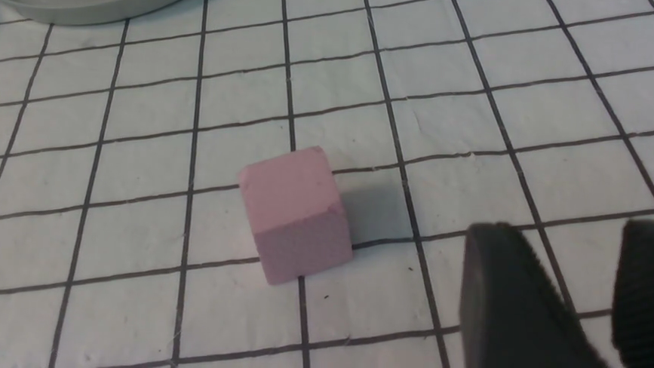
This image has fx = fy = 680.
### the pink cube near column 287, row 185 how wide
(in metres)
0.034 m

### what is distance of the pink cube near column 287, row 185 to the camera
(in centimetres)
25.8 cm

